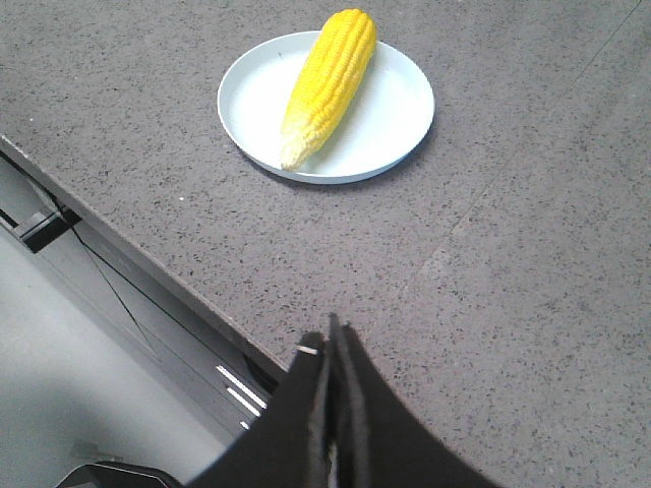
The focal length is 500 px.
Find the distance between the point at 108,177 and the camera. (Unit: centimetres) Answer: ~39.6cm
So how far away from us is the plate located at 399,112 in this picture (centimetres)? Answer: ~44.1cm
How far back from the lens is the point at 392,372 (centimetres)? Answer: ~31.3cm
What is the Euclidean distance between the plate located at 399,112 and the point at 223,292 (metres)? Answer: ~0.223m
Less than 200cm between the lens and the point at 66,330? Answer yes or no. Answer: yes
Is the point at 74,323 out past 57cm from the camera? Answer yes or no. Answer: yes
